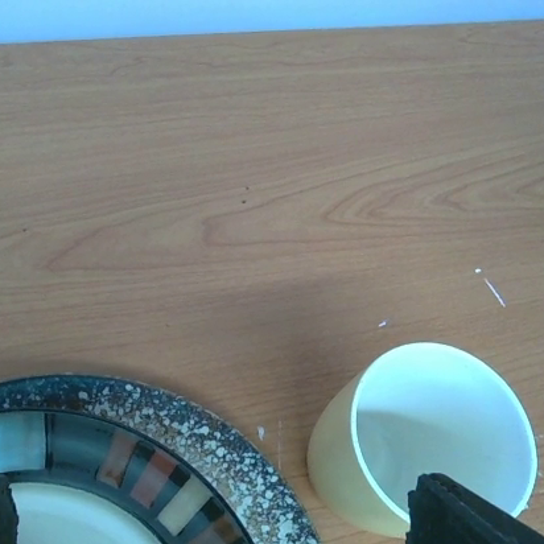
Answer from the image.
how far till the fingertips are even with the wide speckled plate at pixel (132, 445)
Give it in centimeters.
~11.3 cm
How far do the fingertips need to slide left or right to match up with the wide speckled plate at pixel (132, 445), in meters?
0.035 m to the left
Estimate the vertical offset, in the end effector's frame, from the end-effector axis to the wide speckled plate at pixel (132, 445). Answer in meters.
0.078 m down
